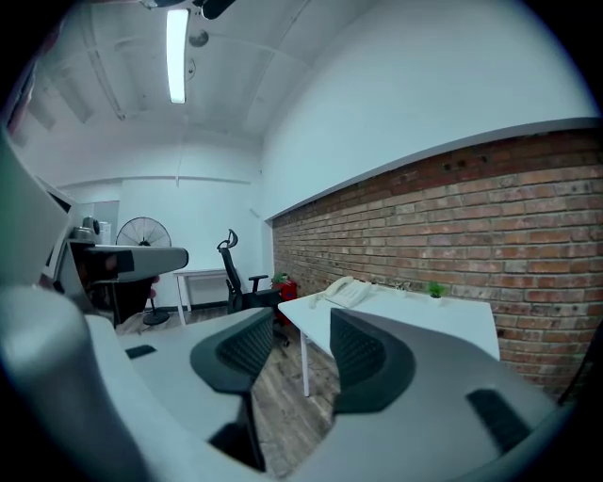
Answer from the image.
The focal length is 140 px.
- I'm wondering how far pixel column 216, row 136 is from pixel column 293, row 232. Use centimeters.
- Roughly 230.4 cm
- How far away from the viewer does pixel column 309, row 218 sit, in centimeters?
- Roughly 144.4 cm
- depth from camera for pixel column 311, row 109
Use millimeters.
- Roughly 1100 mm
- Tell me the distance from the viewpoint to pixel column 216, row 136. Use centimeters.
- Roughly 201.6 cm
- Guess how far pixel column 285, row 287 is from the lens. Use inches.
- Roughly 63.7 in
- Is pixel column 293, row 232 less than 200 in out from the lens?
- Yes
